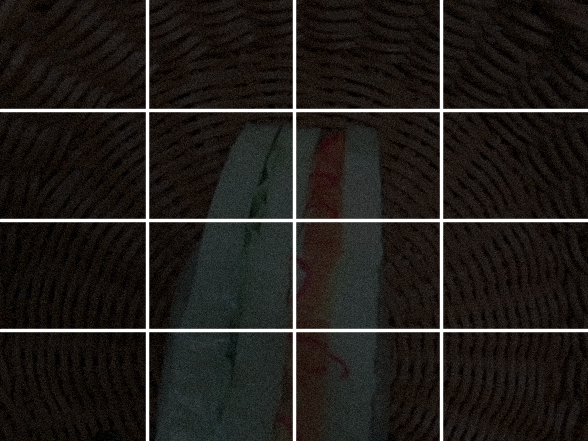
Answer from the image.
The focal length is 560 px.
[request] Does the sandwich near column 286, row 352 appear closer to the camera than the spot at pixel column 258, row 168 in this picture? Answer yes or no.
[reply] Yes
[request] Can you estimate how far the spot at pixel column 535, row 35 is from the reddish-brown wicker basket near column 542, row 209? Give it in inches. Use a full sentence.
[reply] distance from the reddish-brown wicker basket near column 542, row 209 to the spot at pixel column 535, row 35 is roughly 2.7 inches
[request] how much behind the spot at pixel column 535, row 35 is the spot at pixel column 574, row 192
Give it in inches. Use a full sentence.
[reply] The depth gap between the spot at pixel column 535, row 35 and the farther spot at pixel column 574, row 192 is 1.1 inches.
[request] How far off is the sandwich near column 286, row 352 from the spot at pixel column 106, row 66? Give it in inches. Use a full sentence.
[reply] The direct distance between the spot at pixel column 106, row 66 and the sandwich near column 286, row 352 works out to 4.6 inches.
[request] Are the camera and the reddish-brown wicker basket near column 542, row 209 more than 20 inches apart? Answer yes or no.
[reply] No
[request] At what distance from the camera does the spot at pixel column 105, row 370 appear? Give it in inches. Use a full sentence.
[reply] The range from the camera to the spot at pixel column 105, row 370 is 8.2 inches.
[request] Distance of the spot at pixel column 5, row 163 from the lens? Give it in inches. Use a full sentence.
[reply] The camera is separated from the spot at pixel column 5, row 163 by 7.4 inches.
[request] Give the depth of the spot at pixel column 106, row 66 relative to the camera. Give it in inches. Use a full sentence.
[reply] The distance from the camera to the spot at pixel column 106, row 66 comes out to 7.4 inches.
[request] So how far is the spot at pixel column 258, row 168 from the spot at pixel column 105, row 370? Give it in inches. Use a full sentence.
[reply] The straight-line distance between the spot at pixel column 258, row 168 and the spot at pixel column 105, row 370 is 4.0 inches.
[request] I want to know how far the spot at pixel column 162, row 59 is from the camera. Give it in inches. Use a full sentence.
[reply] Relative to the camera, the spot at pixel column 162, row 59 sits at a depth of 7.8 inches.
